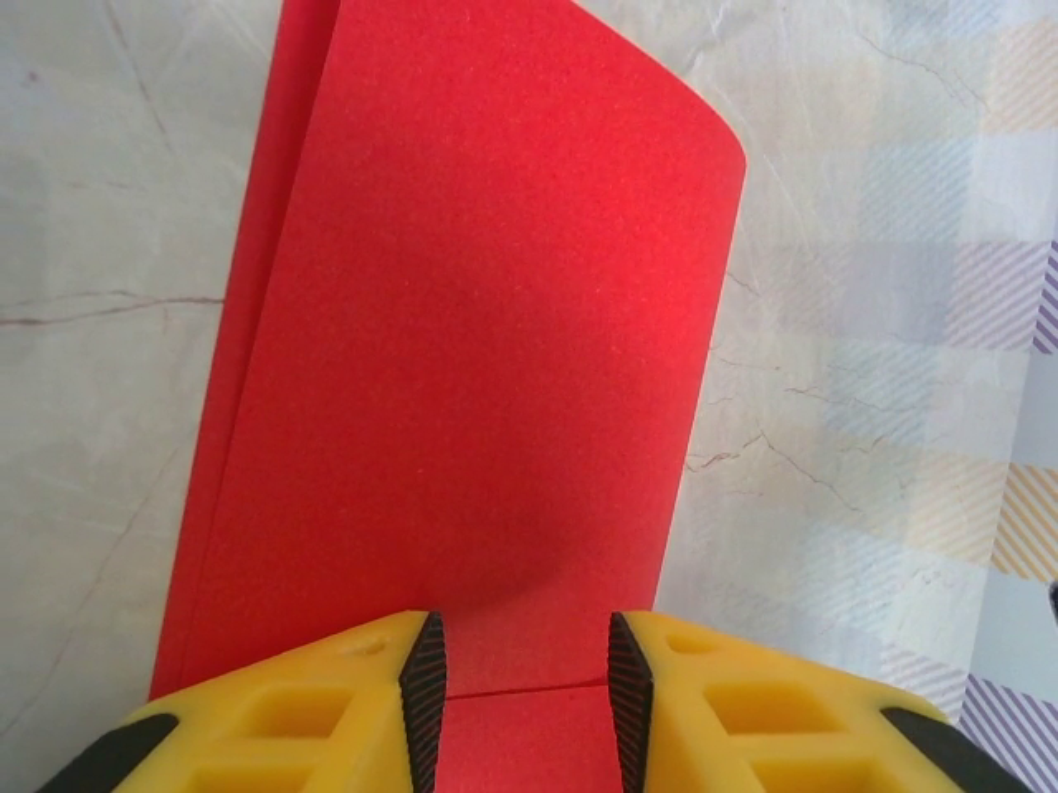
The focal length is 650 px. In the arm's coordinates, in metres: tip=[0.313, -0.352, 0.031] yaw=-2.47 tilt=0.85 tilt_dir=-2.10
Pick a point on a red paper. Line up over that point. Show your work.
Red paper: pixel (460, 433)
Spot straight below the gripper: (463, 613)
Error right in the image ≈ 0.000 m
Error up in the image ≈ 0.029 m
Image right, in the arm's axes = (cos(yaw), sin(yaw)) = (cos(-2.47), sin(-2.47)) = (-0.783, -0.622)
Image up, in the arm's axes = (-sin(yaw), cos(yaw)) = (0.622, -0.783)
Move = error right · image right + error up · image up = 0.000 · (-0.783, -0.622) + 0.029 · (0.622, -0.783) = (0.018, -0.023) m
Target = tip + move = (0.313, -0.352) + (0.018, -0.023) = (0.331, -0.375) m
Length of the move = √(0.018² + (-0.023)²) = 0.029 m
Lined up before moving (within 0.02 m)? 0.029 ≥ 0.02, so no
